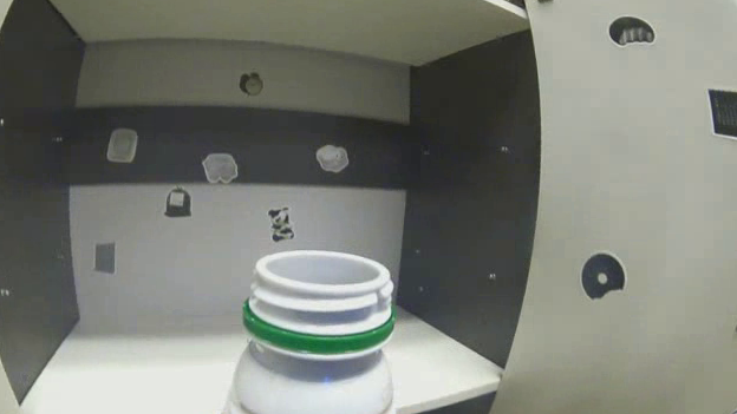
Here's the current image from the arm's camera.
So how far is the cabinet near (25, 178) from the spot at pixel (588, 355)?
Close to 55.2cm.

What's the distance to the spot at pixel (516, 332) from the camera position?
36.1cm from the camera.

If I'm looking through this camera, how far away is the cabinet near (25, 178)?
About 24.5cm.

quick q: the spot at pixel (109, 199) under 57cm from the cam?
yes

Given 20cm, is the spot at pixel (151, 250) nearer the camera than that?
no

